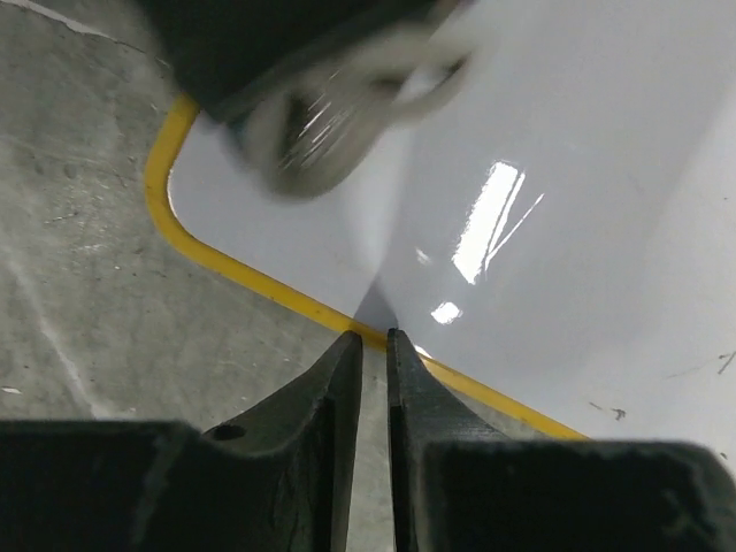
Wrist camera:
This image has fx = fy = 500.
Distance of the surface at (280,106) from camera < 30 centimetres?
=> Yes
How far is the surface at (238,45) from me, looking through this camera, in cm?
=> 10.6 centimetres
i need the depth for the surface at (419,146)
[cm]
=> 12.7 centimetres
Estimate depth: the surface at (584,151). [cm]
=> 13.1 centimetres
